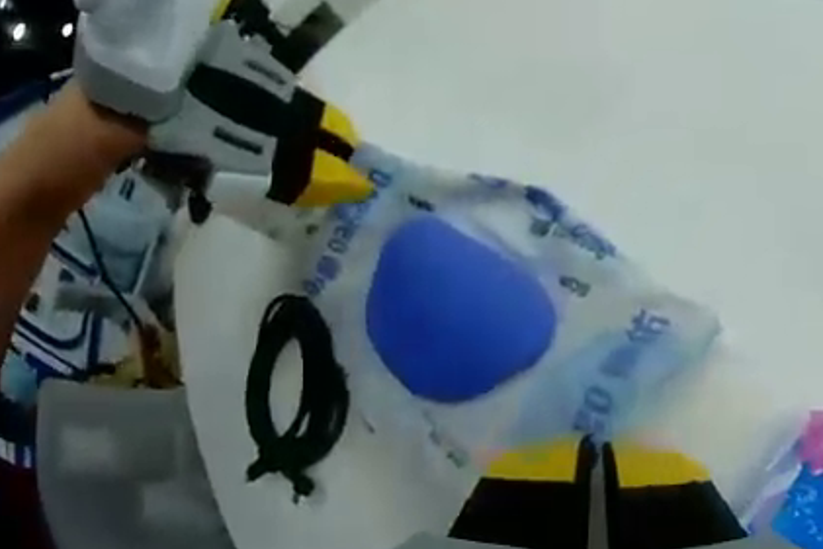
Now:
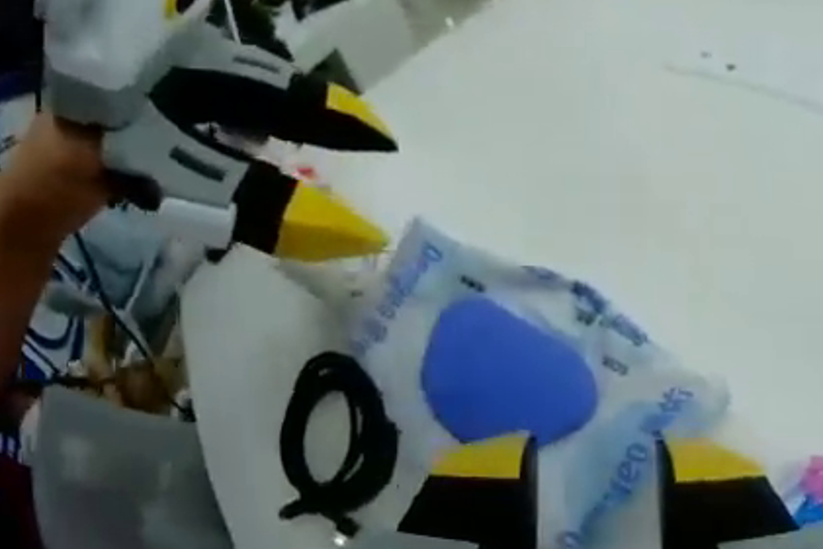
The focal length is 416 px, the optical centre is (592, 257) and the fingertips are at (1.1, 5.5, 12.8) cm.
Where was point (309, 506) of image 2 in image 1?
[270, 465]
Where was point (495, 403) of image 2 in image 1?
[444, 340]
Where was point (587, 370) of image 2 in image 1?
[544, 294]
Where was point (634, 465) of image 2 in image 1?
[592, 416]
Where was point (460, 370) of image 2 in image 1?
[407, 303]
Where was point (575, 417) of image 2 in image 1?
[529, 351]
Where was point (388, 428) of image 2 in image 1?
[337, 373]
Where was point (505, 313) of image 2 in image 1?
[454, 233]
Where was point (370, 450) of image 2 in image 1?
[320, 398]
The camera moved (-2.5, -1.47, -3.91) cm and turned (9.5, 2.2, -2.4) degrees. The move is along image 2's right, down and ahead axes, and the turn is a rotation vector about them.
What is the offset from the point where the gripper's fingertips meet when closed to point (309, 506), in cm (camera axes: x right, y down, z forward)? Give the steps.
Same point in image 1: (270, 465)
Lens distortion: too large to triangulate
Depth by eye ~ 17.0 cm
Right of the camera ~ -16.8 cm
Down from the camera ~ 14.8 cm
Offset = (right, down, depth) - fingertips = (-16.8, 14.8, 17.0) - (1.1, 5.5, 12.8) = (-17.9, 9.3, 4.2) cm
Between the fingers? no
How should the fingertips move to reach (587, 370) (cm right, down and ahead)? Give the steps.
Same point in image 1: (544, 294)
Lens distortion: small
Corrected for the turn = (544, 294) rotated by (-9.5, -2.2, 2.4) degrees = (523, 363)
Shift in x = 523 - 587 = -64 px
Pixels from centre = 523 - 592 = -69 px
Depth = (focal length * move right - pixels from centre * move ahead) / shift = (416 * (-2.5) - (-69) * (-3.91)) / (-64) = (-1040 - 269.79) / (-64) = -1309.79 / (-64) = 20.5 cm
Right of the camera = (x - centre x) * depth / focal length = (587 - 592) * 20.5 / 416 = -0.2 cm
Down from the camera = (y - centre y) * depth / focal length = (370 - 257) * 20.5 / 416 = 5.6 cm
Offset = (right, down, depth) - fingertips = (-0.2, 5.6, 20.5) - (1.1, 5.5, 12.8) = (-1.3, 0.1, 7.7) cm
Between the fingers? no
